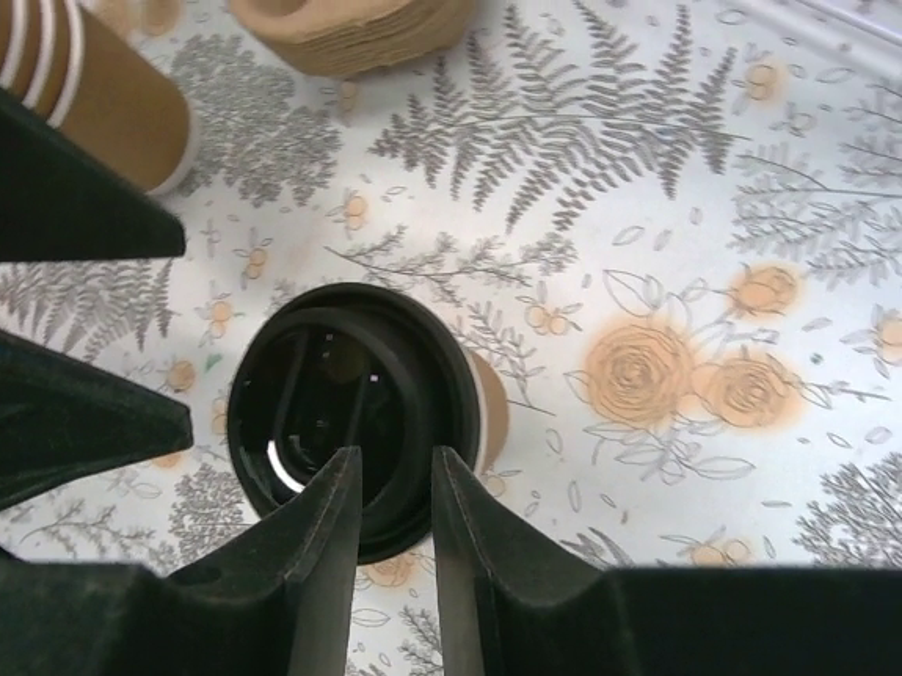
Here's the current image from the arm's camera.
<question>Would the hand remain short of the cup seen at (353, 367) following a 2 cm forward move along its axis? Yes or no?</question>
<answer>yes</answer>
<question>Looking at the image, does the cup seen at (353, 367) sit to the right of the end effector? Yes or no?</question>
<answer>no</answer>
